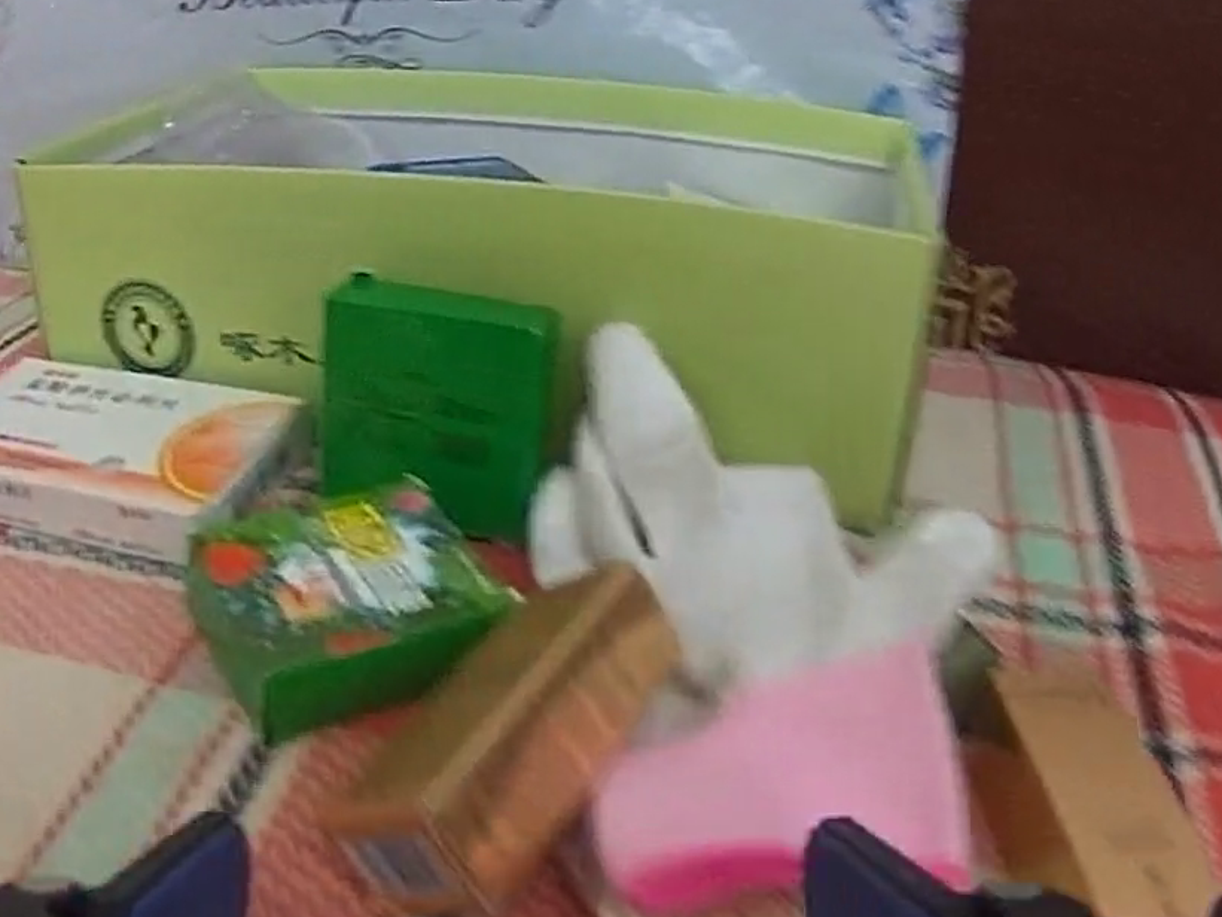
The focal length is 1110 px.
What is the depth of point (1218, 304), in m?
0.388
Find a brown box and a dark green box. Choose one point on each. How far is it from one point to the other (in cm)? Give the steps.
Brown box: at (1076, 803), depth ≈ 19.3 cm
Dark green box: at (430, 378), depth ≈ 28.1 cm
Offset across the image ≈ 16.1 cm
Depth offset = 28.1 - 19.3 = 8.8 cm
Straight-line distance = √(offset across the image² + depth offset²) = √(16.1² + 8.8²) = 18.3 cm
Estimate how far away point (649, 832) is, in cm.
18.3
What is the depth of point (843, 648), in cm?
21.7
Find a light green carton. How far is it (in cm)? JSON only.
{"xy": [786, 311], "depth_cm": 26.9}
